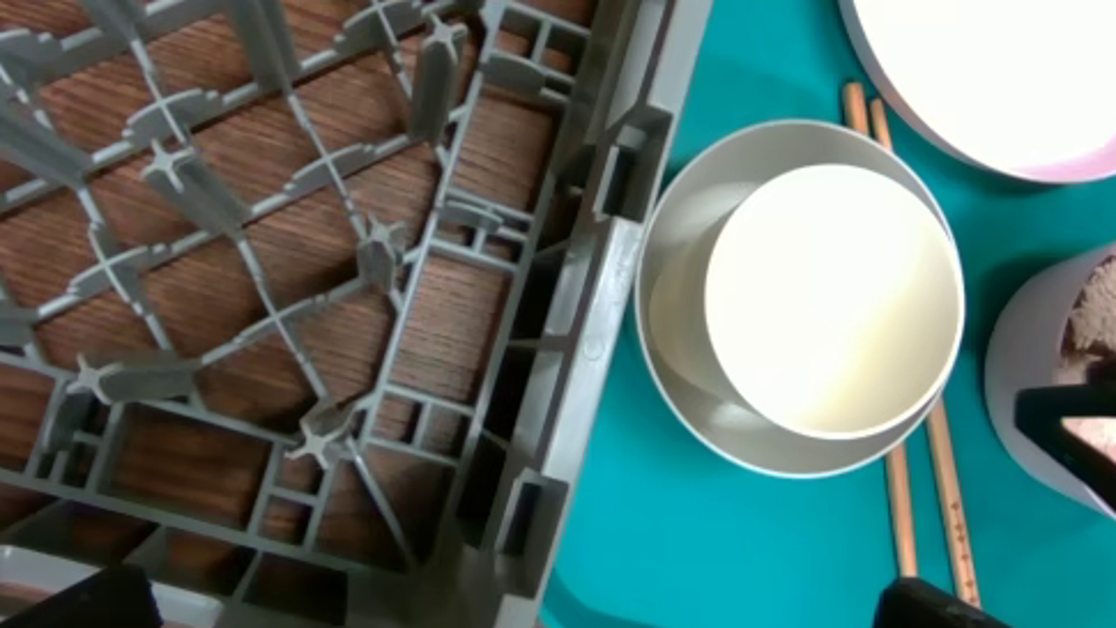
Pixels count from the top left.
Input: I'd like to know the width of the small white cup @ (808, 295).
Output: 7.8 cm.
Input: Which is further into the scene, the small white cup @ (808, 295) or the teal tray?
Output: The teal tray.
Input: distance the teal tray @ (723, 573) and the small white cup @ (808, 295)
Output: 13.3 cm.
